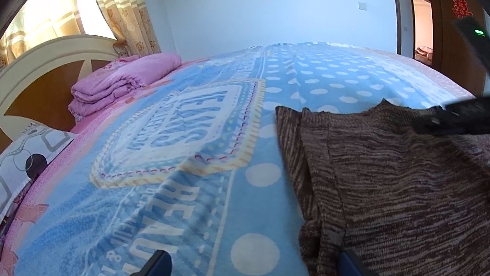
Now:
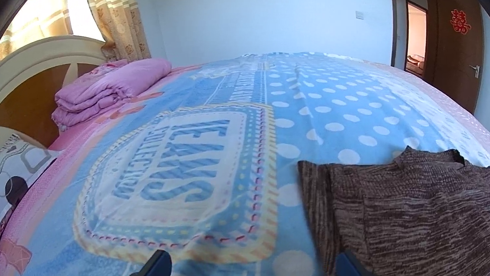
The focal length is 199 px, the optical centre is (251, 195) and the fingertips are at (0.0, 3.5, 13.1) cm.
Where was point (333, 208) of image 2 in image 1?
[300, 133]
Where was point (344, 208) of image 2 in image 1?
[310, 132]
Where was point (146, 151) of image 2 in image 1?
[157, 119]
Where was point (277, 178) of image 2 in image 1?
[260, 122]
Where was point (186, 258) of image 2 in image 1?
[178, 169]
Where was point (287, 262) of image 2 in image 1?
[259, 171]
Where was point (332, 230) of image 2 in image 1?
[298, 147]
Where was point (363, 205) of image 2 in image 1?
[328, 131]
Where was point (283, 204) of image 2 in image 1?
[261, 137]
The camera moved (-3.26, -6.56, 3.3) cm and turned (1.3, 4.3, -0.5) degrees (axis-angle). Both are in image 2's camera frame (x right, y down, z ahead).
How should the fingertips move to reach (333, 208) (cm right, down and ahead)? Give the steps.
Match in image 1: (300, 133)
Lens distortion: too large to triangulate
Estimated depth ≈ 16.0 cm
Right of the camera ≈ 7.0 cm
Down from the camera ≈ 1.2 cm
Offset = (right, down, depth) - fingertips = (7.0, 1.2, 16.0) - (0.0, 3.5, 13.1) = (7.0, -2.3, 2.9) cm
If I closed now, would that point be between the fingertips? no
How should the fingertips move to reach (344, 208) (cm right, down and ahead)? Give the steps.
Match in image 1: (310, 132)
Lens distortion: too large to triangulate
Estimated depth ≈ 15.6 cm
Right of the camera ≈ 7.9 cm
Down from the camera ≈ 1.1 cm
Offset = (right, down, depth) - fingertips = (7.9, 1.1, 15.6) - (0.0, 3.5, 13.1) = (7.9, -2.4, 2.5) cm
If I closed now, would that point be between the fingertips? no
